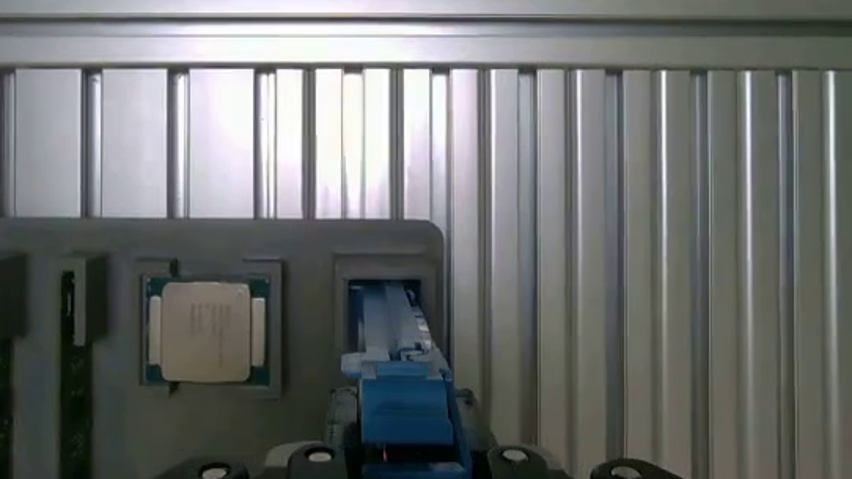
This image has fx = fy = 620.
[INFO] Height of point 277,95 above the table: 0.0 inches
